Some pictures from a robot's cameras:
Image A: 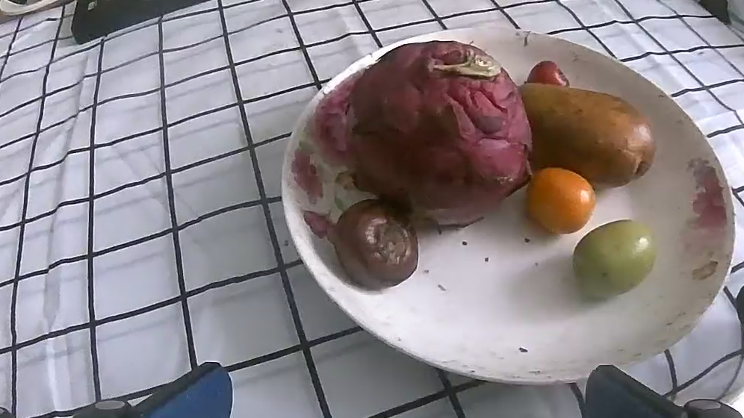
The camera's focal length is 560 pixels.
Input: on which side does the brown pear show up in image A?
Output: Right
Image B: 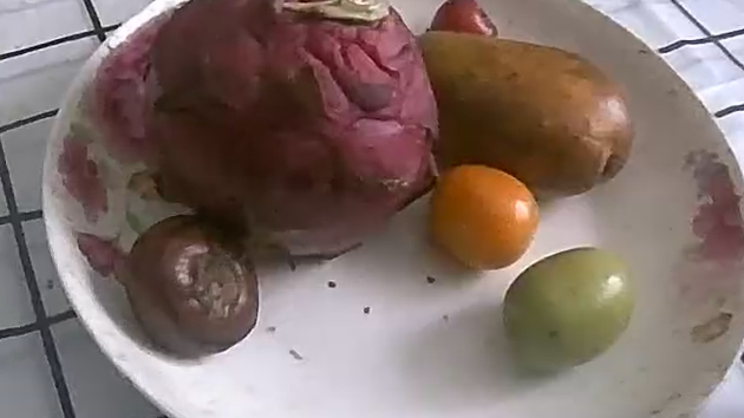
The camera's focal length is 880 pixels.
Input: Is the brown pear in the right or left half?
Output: Right
